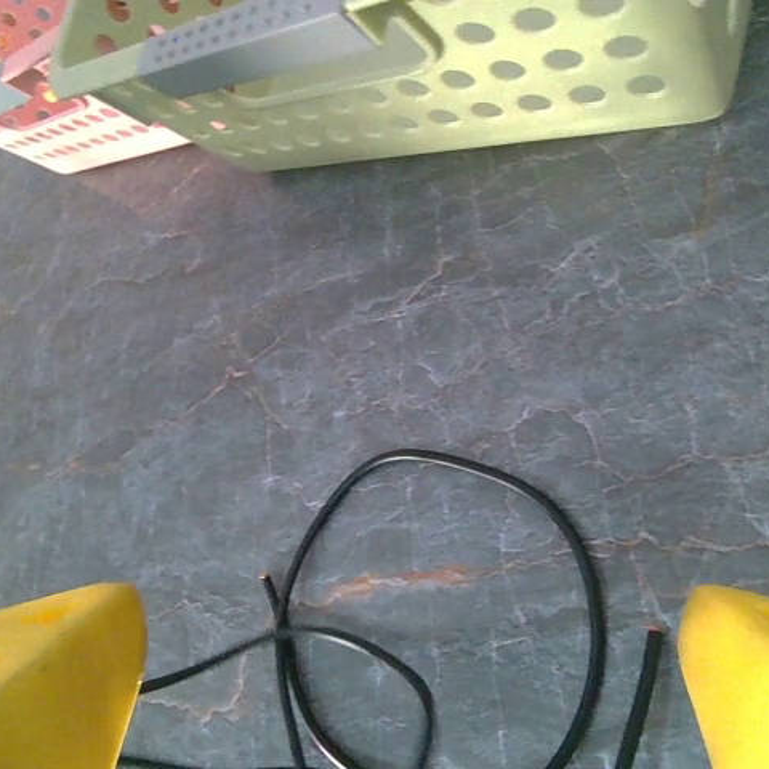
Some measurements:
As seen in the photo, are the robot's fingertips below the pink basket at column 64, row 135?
yes
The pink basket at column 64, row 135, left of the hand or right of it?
left
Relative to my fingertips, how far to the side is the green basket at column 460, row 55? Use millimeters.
right 11 mm
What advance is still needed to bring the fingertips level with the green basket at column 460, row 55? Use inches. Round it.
4 in
